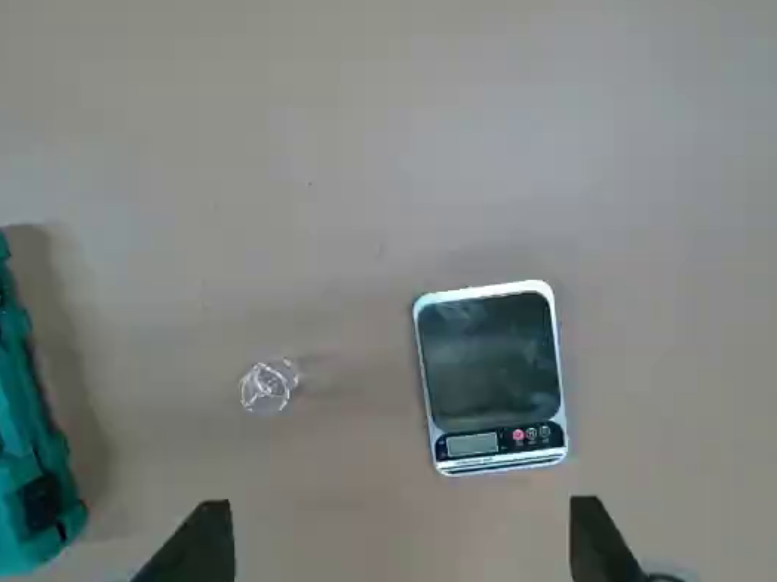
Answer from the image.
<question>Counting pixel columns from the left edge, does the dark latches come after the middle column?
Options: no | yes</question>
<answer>no</answer>
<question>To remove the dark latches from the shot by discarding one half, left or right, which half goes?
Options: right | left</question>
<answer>left</answer>
